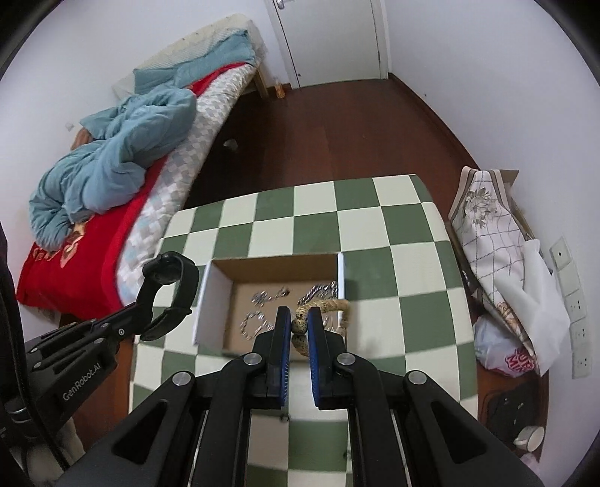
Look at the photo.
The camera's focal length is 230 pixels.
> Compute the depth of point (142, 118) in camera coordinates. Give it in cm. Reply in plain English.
Judging by eye, point (142, 118) is 43.1 cm from the camera.
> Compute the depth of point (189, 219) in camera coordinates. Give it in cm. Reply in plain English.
Judging by eye, point (189, 219) is 47.2 cm from the camera.
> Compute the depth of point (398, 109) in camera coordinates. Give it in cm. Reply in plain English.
Judging by eye, point (398, 109) is 129.7 cm from the camera.
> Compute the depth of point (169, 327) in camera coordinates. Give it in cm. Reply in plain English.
Judging by eye, point (169, 327) is 14.9 cm from the camera.
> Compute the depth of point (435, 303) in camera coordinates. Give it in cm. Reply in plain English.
Judging by eye, point (435, 303) is 27.5 cm from the camera.
